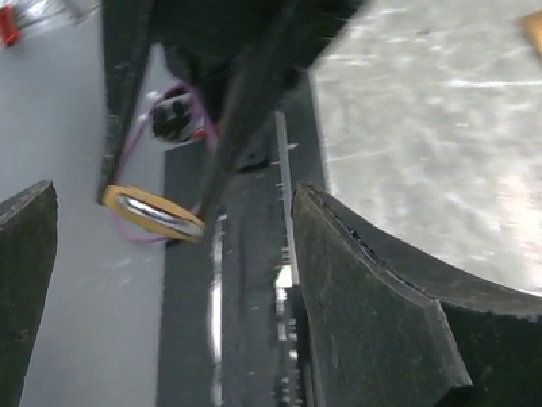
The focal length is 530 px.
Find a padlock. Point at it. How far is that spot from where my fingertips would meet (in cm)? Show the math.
Where the fingertips would meet: pixel (174, 193), depth ≈ 14.9 cm
Padlock: pixel (153, 214), depth ≈ 20.0 cm
Forward = object depth − fingertip depth = 20.0 − 14.9 = 5.1 cm
Right of the fingertips ≈ -1.0 cm
Down from the fingertips ≈ 1.4 cm
Distance = √(forward² + right² + down²) = √(5.1² + (-1.0)² + 1.4²) = 5.4 cm
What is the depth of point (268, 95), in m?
0.182
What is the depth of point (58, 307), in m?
0.517
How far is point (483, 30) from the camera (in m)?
0.494
